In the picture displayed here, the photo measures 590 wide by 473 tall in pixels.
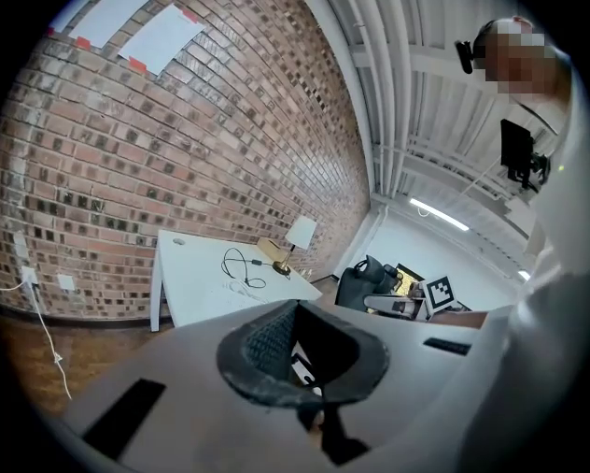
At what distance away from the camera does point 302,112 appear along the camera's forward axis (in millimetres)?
752

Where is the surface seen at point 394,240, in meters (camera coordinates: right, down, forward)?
(2.594, 0.122, 3.231)

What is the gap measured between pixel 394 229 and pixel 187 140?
164.53 inches

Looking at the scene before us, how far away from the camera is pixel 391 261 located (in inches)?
126.51

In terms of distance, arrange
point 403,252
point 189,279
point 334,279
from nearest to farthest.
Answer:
1. point 189,279
2. point 403,252
3. point 334,279

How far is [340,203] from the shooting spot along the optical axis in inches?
75.53

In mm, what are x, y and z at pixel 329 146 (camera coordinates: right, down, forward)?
(310, -820, 1127)

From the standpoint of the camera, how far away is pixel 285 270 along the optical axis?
883mm

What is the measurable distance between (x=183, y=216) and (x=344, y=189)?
1.839 metres

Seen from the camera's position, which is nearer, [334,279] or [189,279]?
[189,279]

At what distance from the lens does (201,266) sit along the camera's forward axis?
505 millimetres

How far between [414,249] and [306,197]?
348.0cm

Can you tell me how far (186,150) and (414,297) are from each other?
0.903m

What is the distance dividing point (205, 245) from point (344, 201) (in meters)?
1.878

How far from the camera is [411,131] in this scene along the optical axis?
1.345 m

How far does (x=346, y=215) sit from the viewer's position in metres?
2.424

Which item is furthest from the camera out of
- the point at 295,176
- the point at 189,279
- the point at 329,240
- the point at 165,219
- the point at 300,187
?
the point at 329,240

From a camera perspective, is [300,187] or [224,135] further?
[300,187]

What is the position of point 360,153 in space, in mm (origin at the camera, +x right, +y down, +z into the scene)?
(917, -1148, 1679)

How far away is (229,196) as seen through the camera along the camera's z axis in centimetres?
73.5

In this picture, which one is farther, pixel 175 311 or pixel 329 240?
pixel 329 240

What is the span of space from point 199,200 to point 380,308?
0.826 m

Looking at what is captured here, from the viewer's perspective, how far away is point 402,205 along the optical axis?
2.771 m
